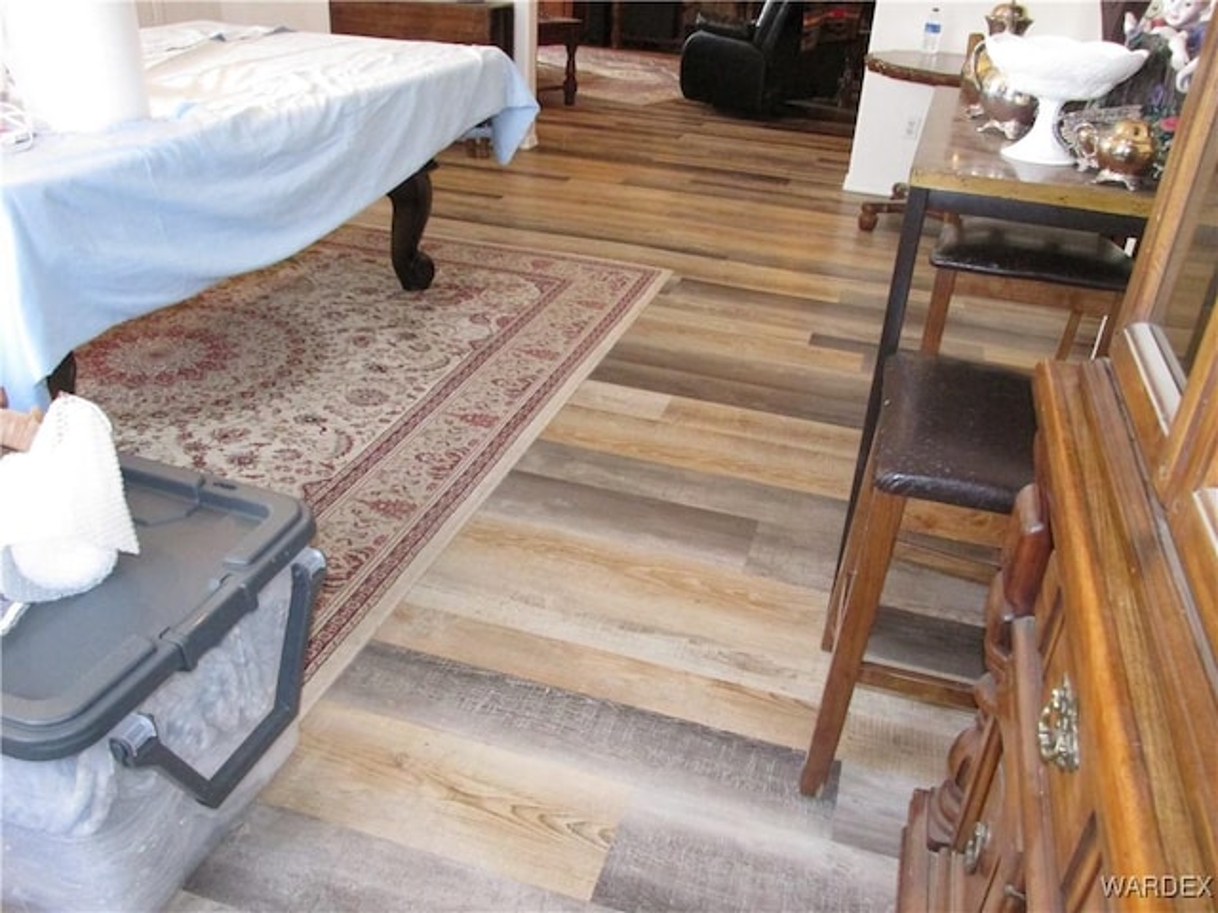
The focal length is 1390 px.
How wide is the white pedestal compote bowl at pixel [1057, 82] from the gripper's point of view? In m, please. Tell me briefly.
Probably around 0.25 m.
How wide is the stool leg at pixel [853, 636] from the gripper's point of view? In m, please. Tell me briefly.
Probably around 0.04 m.
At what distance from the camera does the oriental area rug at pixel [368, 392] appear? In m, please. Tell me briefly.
It's roughly 3.38 m from the lens.
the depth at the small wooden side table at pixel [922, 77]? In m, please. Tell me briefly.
The depth is 4.26 m.
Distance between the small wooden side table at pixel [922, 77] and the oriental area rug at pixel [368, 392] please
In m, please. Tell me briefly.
About 2.05 m, straight-line.
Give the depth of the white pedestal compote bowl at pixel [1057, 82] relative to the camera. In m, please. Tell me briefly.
It's 2.28 m away.
